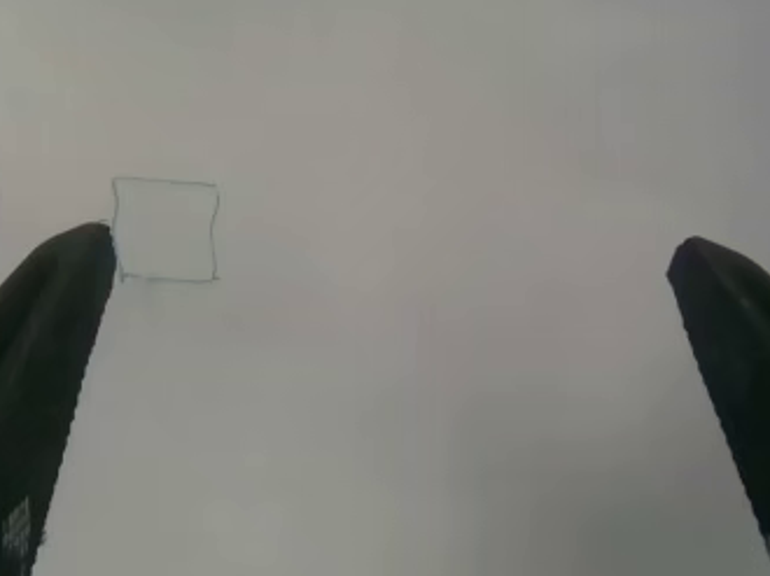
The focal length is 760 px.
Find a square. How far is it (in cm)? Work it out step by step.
Position in the image: (164, 208)
Opposite edges: (162, 278), (166, 180)
Span in the image = sqrt((166 - 162)^2 + (278 - 180)^2) = 98 px
Physical span: about 4.7 cm
Distance from the camera = focal length * physical span / span in the image = 760 * 4.7 / 98 = 36.4 cm
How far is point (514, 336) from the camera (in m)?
0.37
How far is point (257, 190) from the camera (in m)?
0.36
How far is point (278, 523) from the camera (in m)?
0.37
